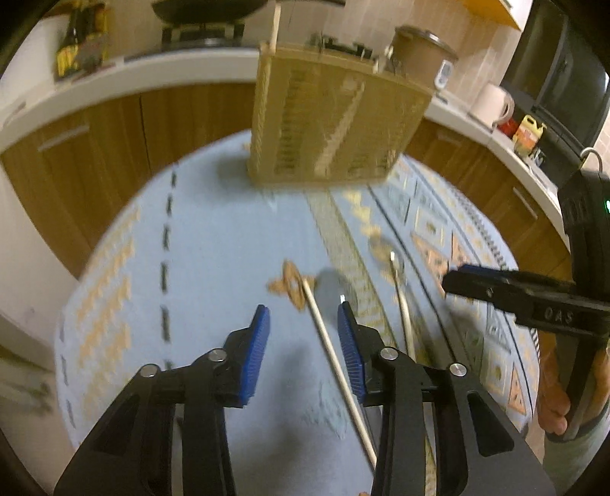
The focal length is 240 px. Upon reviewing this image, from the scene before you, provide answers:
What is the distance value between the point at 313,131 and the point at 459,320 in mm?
238

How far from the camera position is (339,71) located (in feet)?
0.475

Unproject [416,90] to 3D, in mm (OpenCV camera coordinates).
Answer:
(112, -163, 175)

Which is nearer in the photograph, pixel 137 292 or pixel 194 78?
pixel 137 292

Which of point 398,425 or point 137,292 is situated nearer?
point 398,425

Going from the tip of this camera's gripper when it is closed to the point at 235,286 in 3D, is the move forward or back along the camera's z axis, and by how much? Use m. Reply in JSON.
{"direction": "forward", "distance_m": 0.044}

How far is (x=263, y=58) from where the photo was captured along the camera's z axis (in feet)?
0.456

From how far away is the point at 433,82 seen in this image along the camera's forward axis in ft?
1.951

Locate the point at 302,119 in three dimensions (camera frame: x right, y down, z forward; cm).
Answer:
(-0.2, -11.6, 18.2)

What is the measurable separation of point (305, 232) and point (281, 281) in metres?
0.057

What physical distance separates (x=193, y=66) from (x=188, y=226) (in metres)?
0.269

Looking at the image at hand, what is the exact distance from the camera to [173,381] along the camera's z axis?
2.46 inches

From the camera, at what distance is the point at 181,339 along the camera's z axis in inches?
5.53

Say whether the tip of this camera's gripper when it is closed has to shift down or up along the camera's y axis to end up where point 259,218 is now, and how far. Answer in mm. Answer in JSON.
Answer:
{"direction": "up", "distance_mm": 67}

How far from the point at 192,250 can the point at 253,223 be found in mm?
61

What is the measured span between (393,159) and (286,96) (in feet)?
0.552

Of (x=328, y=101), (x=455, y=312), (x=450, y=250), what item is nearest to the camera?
(x=328, y=101)

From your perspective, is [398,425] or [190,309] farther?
[190,309]

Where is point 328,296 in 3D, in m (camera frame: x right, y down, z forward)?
(0.019, 0.035, 0.186)

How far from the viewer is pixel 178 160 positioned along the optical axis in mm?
386

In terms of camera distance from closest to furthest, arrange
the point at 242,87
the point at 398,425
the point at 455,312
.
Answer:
the point at 398,425 → the point at 455,312 → the point at 242,87

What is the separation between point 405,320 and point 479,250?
20.1 cm

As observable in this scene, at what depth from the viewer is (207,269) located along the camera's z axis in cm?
17.6

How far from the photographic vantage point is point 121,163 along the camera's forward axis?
1.062ft

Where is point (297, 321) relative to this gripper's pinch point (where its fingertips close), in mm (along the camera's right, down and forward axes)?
(-5, 16, 39)

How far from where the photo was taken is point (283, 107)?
0.167 metres

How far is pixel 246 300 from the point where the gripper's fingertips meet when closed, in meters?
0.058
